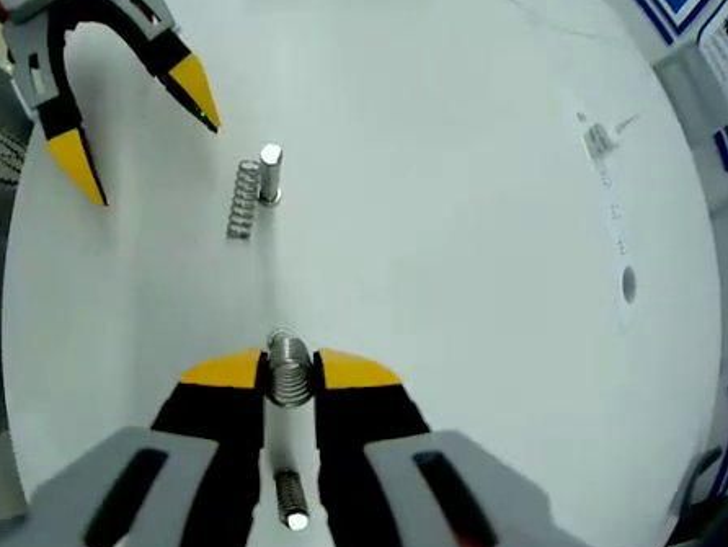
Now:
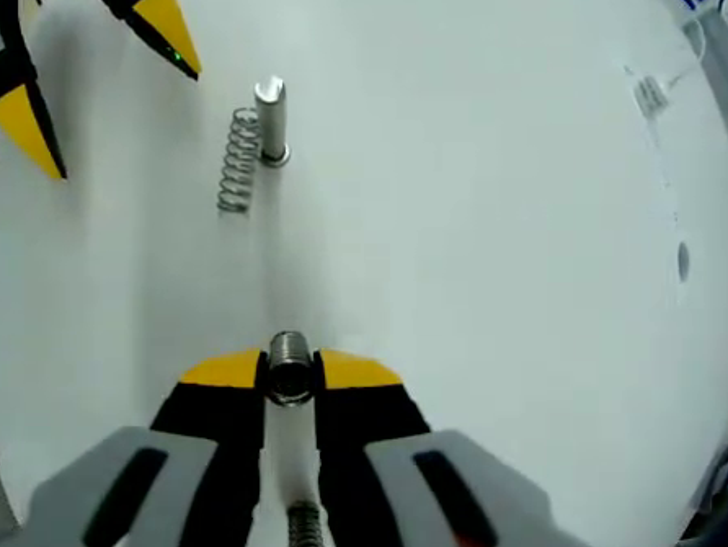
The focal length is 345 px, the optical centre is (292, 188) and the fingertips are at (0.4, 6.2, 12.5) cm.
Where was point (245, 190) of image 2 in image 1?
[247, 222]
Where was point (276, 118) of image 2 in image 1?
[273, 174]
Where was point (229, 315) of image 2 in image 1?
[229, 323]
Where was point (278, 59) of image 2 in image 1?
[276, 105]
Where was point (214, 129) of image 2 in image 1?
[225, 172]
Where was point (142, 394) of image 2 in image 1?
[143, 395]
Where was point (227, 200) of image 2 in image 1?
[234, 229]
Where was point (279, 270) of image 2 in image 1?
[272, 285]
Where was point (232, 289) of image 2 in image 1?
[233, 301]
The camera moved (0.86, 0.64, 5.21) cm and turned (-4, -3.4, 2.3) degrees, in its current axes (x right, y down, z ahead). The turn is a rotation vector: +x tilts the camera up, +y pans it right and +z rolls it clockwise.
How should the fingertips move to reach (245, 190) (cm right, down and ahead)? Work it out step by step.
Same point in image 1: (247, 222)
Lens distortion: small
With the camera's turn undone = (247, 222) rotated by (4, 3.4, -2.3) degrees = (269, 199)
Disparity in x = 269 - 245 = 24 px
Pixels from centre = 269 - 292 = -23 px
Depth = (focal length * move right - pixels from centre * move ahead) / disparity = (345 * 0.86 - (-23) * 5.21) / 24 = (296.7 - (-119.83)) / 24 = 416.53 / 24 = 17.4 cm
Right of the camera = (x - centre x) * depth / focal length = (245 - 292) * 17.4 / 345 = -2.4 cm
Down from the camera = (y - centre y) * depth / focal length = (190 - 188) * 17.4 / 345 = 0.1 cm
Offset = (right, down, depth) - fingertips = (-2.4, 0.1, 17.4) - (0.4, 6.2, 12.5) = (-2.8, -6.1, 4.9) cm
Between the fingers? no
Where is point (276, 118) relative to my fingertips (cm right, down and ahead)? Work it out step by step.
Same point in image 1: (273, 174)
Lens distortion: small
With the camera's turn undone = (273, 174) rotated by (4, 3.4, -2.3) degrees = (292, 150)
Disparity in y = 150 - 118 = 32 px
Pixels from centre = 150 - 188 = -38 px
Depth = (focal length * move down - pixels from centre * move ahead) / disparity = (345 * 0.64 - (-38) * 5.21) / 32 = (220.8 - (-197.98)) / 32 = 418.78 / 32 = 13.1 cm
Right of the camera = (x - centre x) * depth / focal length = (276 - 292) * 13.1 / 345 = -0.6 cm
Down from the camera = (y - centre y) * depth / focal length = (118 - 188) * 13.1 / 345 = -2.7 cm
Offset = (right, down, depth) - fingertips = (-0.6, -2.7, 13.1) - (0.4, 6.2, 12.5) = (-1.0, -8.9, 0.6) cm
Between the fingers? no
